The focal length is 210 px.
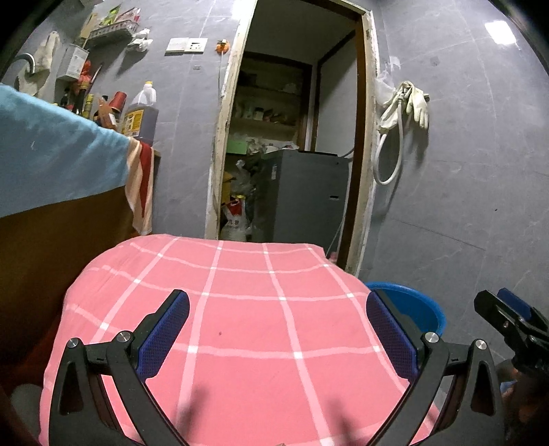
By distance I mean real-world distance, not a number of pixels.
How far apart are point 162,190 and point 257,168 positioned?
1.037 meters

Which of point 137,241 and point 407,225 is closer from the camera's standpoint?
point 137,241

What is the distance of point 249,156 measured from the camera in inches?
70.96

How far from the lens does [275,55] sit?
5.648 feet

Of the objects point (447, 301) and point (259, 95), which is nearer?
point (447, 301)

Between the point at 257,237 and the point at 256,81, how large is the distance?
1.648 m

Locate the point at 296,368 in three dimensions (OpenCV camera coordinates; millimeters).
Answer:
(20, 133, 172)

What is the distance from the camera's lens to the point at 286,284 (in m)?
0.336

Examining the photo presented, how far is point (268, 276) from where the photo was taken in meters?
0.363

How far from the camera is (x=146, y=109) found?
49.1cm

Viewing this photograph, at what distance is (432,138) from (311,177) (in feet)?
2.498

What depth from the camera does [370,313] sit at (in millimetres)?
105

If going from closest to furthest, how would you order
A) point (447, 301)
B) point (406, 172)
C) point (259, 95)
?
point (447, 301) < point (406, 172) < point (259, 95)

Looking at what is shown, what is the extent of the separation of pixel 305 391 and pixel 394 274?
3.103ft

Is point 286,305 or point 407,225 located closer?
point 286,305

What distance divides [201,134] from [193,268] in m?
0.584

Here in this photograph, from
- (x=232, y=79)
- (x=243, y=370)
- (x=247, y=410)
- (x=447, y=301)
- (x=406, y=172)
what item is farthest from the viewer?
(x=406, y=172)

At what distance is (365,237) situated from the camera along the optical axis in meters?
1.018

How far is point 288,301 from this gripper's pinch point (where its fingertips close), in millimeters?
165

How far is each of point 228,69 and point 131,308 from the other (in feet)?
2.942

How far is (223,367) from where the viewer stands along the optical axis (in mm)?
159

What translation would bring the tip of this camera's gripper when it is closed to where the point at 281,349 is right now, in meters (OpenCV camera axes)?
(0.006, 0.087, 0.063)

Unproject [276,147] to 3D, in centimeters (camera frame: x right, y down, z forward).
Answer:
(0.2, -85.0, 203.0)

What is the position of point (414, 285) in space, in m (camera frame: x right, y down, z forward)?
(0.620, 0.243, 0.770)

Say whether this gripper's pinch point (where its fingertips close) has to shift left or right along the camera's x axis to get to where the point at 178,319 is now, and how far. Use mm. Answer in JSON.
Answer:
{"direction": "left", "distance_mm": 51}

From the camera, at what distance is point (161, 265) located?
31.8 cm

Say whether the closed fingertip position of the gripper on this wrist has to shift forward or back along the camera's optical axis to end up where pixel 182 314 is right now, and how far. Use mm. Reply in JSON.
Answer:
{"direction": "back", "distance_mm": 29}
